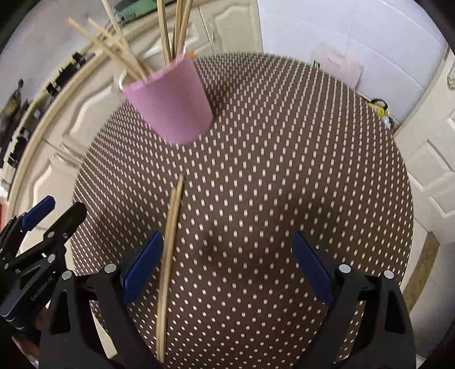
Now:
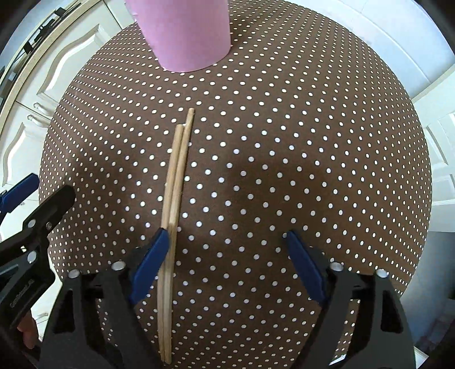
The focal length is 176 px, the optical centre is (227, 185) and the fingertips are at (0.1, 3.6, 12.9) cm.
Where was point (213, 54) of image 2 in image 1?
[196, 130]
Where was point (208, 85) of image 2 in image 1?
[194, 155]
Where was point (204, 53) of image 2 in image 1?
[187, 133]
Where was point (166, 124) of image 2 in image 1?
[166, 188]
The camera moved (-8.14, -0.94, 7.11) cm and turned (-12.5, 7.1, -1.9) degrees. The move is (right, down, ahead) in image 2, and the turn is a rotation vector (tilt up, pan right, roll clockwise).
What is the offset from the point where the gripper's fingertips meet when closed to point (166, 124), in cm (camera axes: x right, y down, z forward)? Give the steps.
Match in image 1: (166, 188)
Lens distortion: too large to triangulate
Depth ≈ 11.8 cm
Right of the camera ≈ -4.5 cm
Down from the camera ≈ -4.5 cm
Offset = (right, down, depth) − fingertips = (-4.5, -4.5, 11.8) − (0.1, 3.6, 12.9) = (-4.6, -8.1, -1.1) cm
Would closing now pinch that exact spot? no
